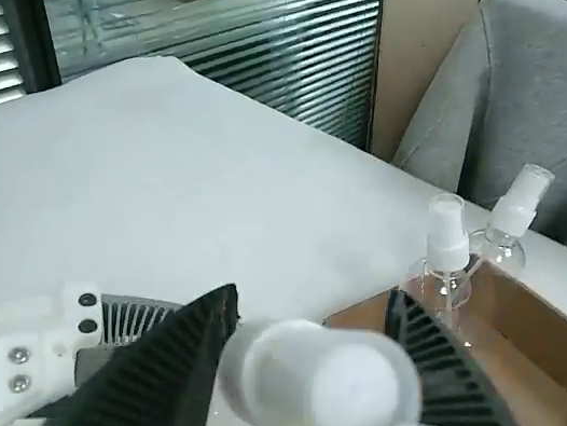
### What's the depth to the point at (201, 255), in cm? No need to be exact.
about 44 cm

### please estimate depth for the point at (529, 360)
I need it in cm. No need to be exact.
about 39 cm

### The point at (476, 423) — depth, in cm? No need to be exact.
about 8 cm

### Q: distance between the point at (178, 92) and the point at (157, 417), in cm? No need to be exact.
about 63 cm

